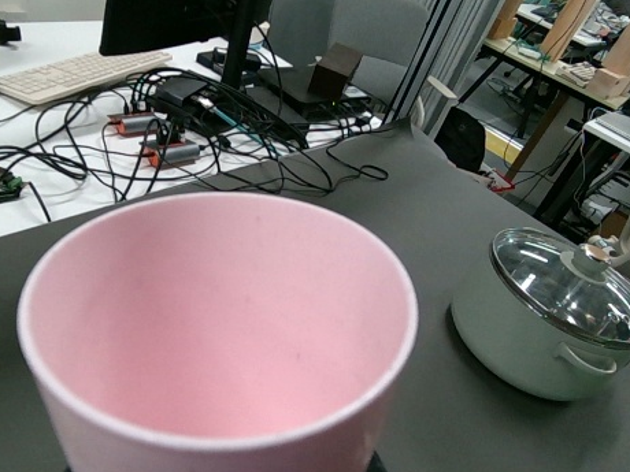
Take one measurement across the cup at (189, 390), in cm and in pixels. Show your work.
Actual size ≈ 5.4 cm
Opposite edges: (39, 390), (391, 390)
Apparent size = 391 - 39 = 352 px
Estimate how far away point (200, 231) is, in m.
0.13
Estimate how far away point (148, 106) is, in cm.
102.3
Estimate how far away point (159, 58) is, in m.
1.24
